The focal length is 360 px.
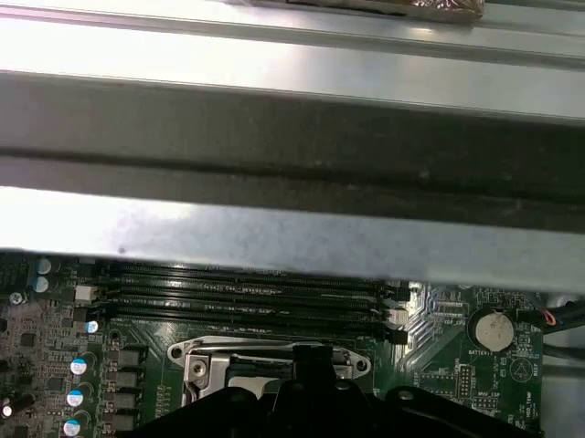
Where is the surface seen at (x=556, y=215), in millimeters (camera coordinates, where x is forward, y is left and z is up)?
(40, -30, 1)

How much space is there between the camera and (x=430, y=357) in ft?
0.61

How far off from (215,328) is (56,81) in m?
0.16

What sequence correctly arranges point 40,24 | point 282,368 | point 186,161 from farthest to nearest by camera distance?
point 40,24 > point 282,368 > point 186,161

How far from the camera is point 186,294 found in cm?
18.3

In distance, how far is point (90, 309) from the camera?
0.548 feet

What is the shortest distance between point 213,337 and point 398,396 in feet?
0.34

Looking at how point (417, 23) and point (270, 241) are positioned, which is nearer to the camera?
point (270, 241)

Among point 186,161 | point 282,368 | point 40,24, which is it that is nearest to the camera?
point 186,161

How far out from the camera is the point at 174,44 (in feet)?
0.71

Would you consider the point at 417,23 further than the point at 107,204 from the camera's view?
Yes

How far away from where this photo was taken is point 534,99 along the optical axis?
0.22 meters

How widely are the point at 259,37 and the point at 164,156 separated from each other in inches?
8.27

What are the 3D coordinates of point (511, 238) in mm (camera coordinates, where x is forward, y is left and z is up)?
(40, -25, -2)

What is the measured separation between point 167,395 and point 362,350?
101 millimetres

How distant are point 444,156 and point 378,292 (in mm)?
152

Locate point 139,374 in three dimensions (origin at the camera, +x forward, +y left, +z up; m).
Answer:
(0.179, 0.075, -0.075)

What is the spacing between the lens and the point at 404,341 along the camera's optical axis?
6.71 inches

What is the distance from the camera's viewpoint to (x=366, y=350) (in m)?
0.18

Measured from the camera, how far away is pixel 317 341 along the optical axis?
7.20 inches

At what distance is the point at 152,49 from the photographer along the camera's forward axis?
21.6 centimetres

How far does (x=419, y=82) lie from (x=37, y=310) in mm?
248

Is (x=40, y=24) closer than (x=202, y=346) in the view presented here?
No
